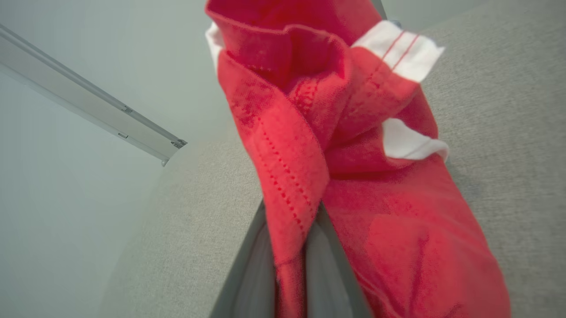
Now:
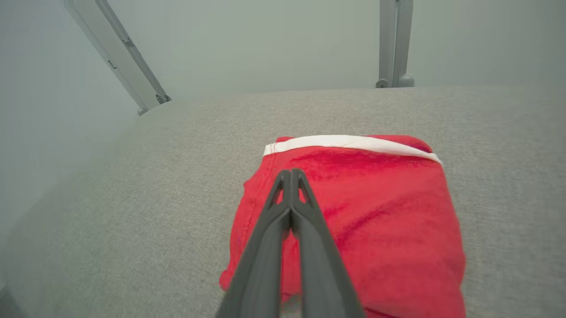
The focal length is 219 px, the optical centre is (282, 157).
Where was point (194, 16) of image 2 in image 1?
[165, 63]
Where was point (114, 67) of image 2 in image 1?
[125, 136]
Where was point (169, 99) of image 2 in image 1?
[184, 142]
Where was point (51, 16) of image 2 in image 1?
[55, 120]
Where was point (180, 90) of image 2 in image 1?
[187, 130]
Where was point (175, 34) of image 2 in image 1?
[159, 85]
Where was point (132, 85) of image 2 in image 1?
[147, 143]
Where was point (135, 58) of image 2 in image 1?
[139, 119]
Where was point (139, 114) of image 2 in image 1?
[162, 165]
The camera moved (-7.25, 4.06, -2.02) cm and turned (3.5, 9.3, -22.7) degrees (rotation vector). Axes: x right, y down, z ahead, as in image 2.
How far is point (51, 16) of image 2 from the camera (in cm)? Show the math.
Match in image 1: (55, 120)
Lens distortion: too large to triangulate
Depth ≈ 67.7 cm
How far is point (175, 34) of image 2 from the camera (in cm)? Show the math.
Match in image 1: (159, 85)
Lens distortion: small
Without the rotation = (159, 85) rotated by (-3.5, -9.3, 22.7) degrees = (152, 41)
Parallax in x = 152 - 175 = -23 px
Pixels from centre = 152 - 282 = -130 px
Depth = (focal length × move right - pixels from centre × move ahead) / parallax = (219 × (-7.25) - (-130) × (-2.02)) / (-23) = (-1587.75 - 262.6) / (-23) = -1850.35 / (-23) = 80.5 cm
